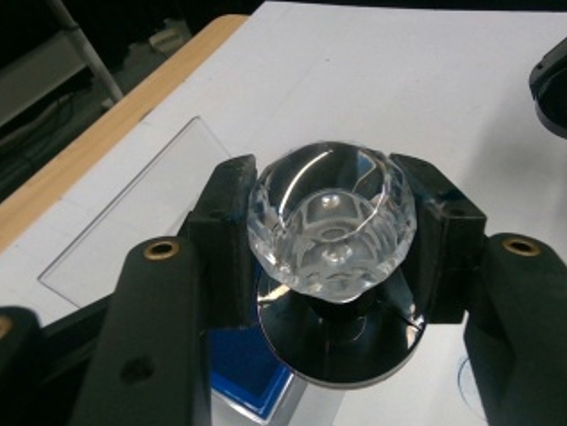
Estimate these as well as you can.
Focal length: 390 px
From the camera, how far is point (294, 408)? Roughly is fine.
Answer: Roughly 9 inches
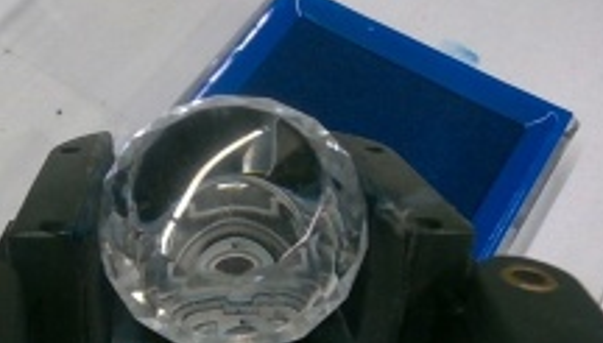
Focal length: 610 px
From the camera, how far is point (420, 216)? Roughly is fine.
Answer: Roughly 3 inches
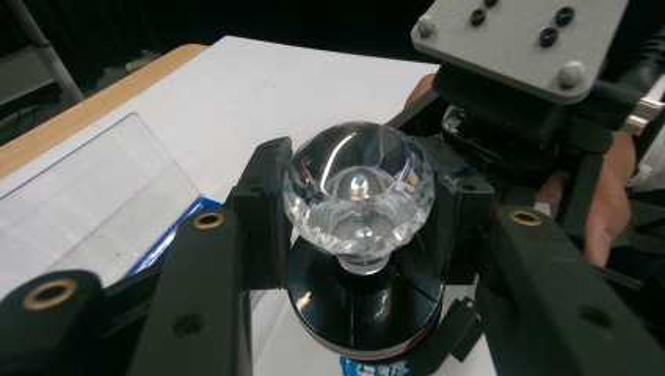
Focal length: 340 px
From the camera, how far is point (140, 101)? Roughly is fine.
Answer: Roughly 17 inches
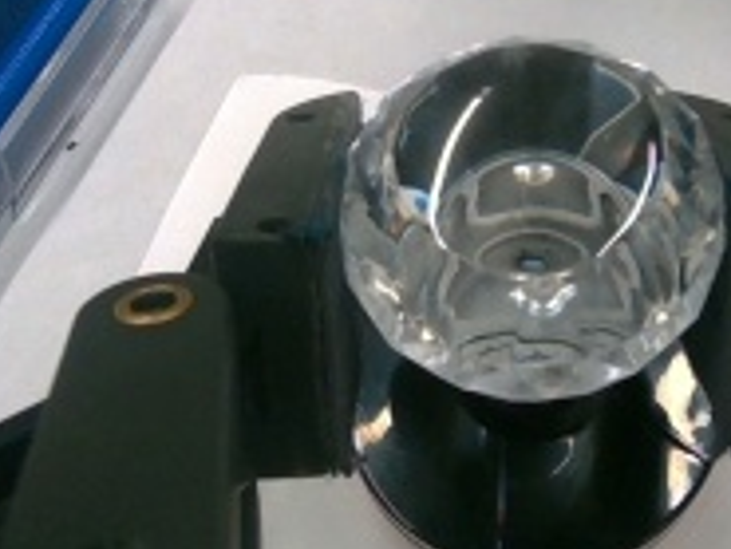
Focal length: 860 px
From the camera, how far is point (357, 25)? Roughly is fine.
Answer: Roughly 7 inches
